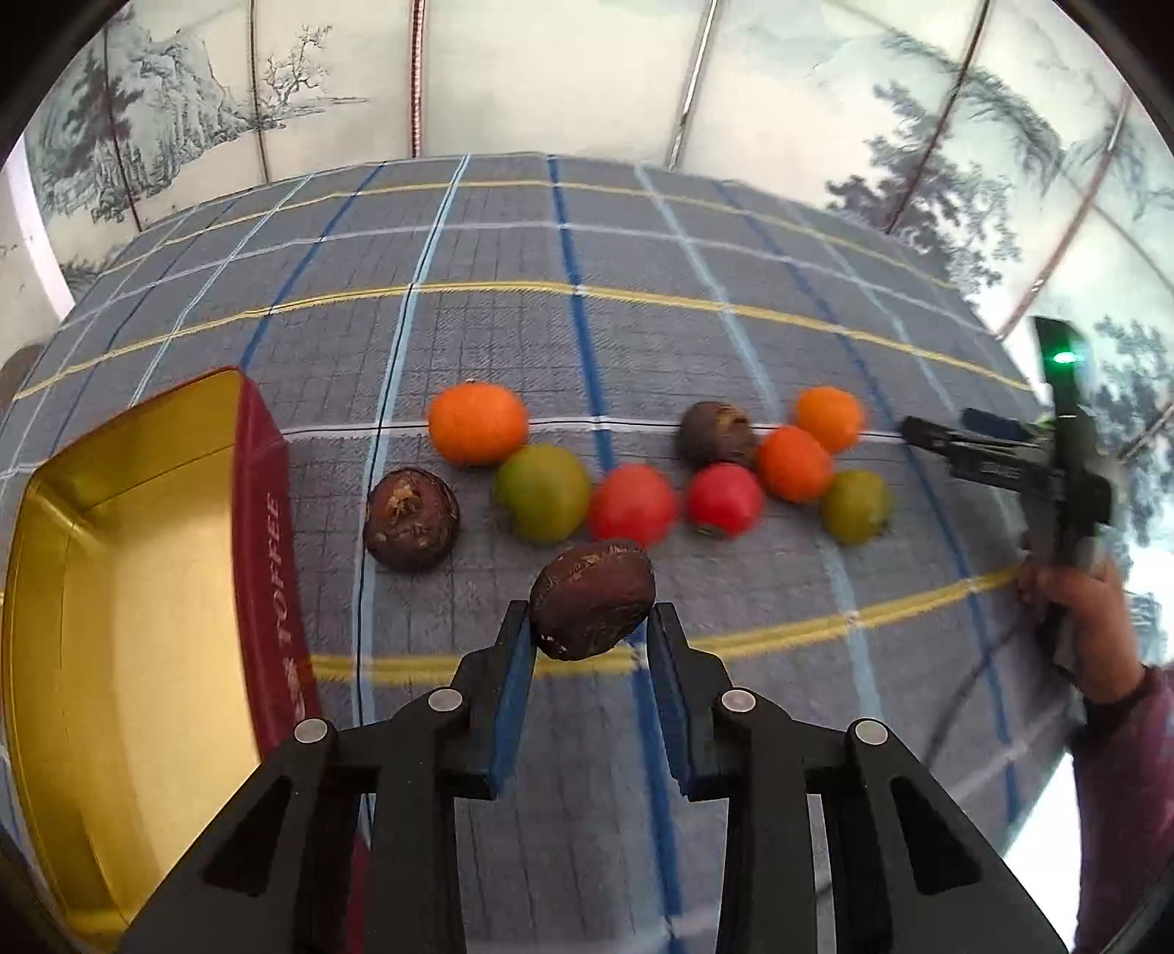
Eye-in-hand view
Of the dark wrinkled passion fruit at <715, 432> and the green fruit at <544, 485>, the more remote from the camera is the dark wrinkled passion fruit.
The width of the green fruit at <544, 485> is 3.1 centimeters.
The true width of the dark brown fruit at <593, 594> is 3.2 centimeters.
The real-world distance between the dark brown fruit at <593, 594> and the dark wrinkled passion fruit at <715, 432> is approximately 11.3 centimeters.
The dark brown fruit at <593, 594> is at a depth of 10.6 centimeters.
